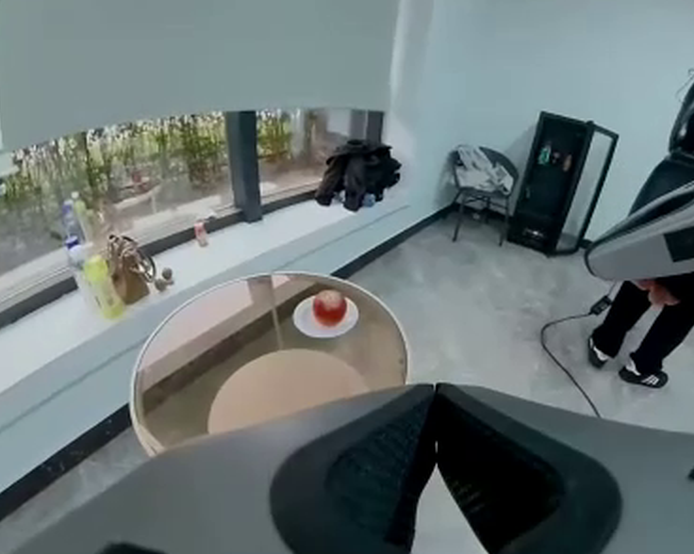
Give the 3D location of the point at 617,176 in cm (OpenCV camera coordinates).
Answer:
(224.3, -85.1, 160.3)

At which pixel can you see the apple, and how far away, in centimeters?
[327, 309], 69.5 centimeters

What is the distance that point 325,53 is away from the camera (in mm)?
1185

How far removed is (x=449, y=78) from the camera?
1715 millimetres

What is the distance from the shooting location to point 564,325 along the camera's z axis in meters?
1.307

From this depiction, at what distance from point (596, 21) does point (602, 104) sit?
750 millimetres

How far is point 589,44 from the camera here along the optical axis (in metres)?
1.311

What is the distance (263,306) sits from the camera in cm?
84.9

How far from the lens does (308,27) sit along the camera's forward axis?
1051 mm

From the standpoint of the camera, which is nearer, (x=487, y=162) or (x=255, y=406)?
(x=255, y=406)

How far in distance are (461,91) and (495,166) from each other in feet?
2.369

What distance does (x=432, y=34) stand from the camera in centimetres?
135.8

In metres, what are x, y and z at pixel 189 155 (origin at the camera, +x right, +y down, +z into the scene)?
(-0.694, -0.492, 1.156)

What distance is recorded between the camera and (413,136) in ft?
5.628

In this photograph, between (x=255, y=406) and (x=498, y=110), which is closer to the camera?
(x=255, y=406)

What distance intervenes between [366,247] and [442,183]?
3.661 feet

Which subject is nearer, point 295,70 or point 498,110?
point 295,70

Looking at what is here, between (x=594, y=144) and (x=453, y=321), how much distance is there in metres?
1.866
